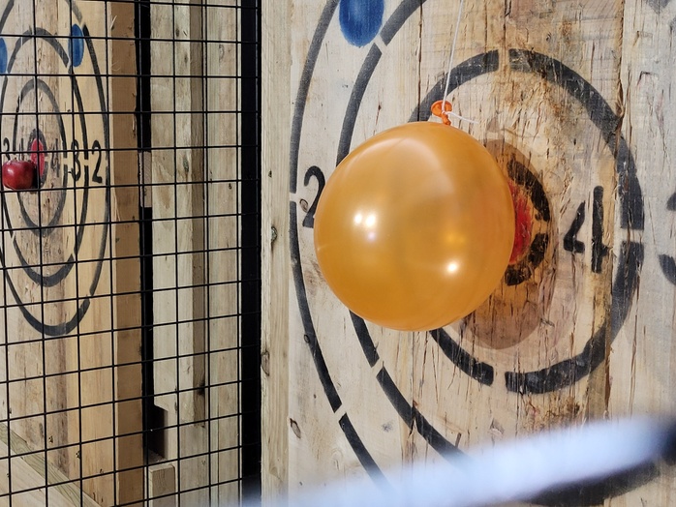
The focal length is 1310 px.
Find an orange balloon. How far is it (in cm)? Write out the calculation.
Pixel: (415, 226)
Edges: (367, 319), (466, 134)
Apparent size = sqrt((466 - 367)**2 + (319 - 134)**2) = 210 px
Real size ~ 20.0 cm
Distance from the camera = focal length * real size / apparent size = 1310 * 20.0 / 210 = 124.8 cm
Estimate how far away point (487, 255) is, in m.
1.234
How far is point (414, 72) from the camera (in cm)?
148.3
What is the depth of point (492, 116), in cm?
136.7
